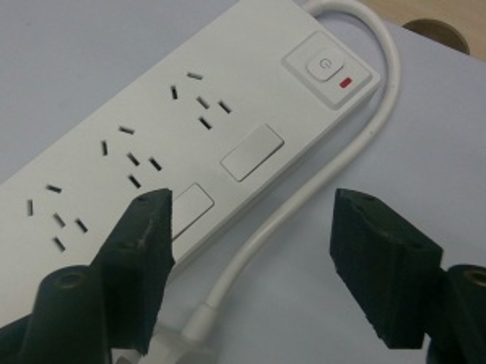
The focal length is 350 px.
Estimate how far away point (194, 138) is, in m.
0.169
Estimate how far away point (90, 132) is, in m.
0.173
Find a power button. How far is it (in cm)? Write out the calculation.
Position in the image: (325, 64)
Edge pixels: (317, 55), (336, 73)
Span in pixels = sqrt((336 - 317)**2 + (73 - 55)**2) = 26 px
Real span ~ 1.3 cm
Depth = focal length * real span / span in pixels = 350 * 1.3 / 26 = 17.5 cm
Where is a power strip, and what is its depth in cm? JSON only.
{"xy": [202, 132], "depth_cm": 17.0}
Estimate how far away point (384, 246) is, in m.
0.076
